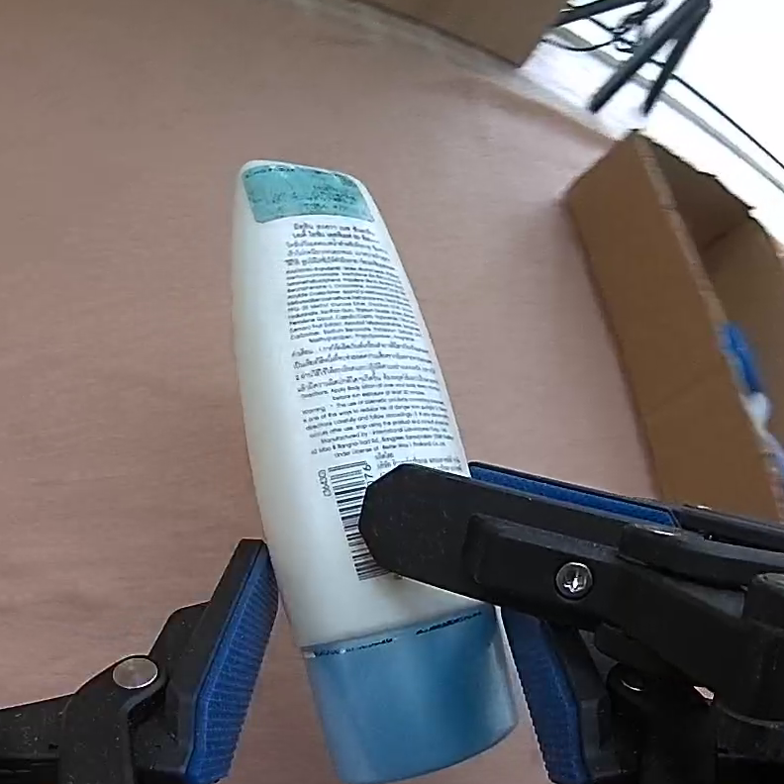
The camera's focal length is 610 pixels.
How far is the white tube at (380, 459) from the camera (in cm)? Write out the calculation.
True size ≈ 4.2 cm
Edges: (254, 485), (461, 443)
Apparent size = √((461 − 254)² + (485 − 443)²) = 211 px
Depth = focal length × true size ÷ apparent size = 610 × 4.2 ÷ 211 = 12.1 cm
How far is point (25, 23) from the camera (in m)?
0.200
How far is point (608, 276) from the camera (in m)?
0.313
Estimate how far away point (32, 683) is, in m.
0.120
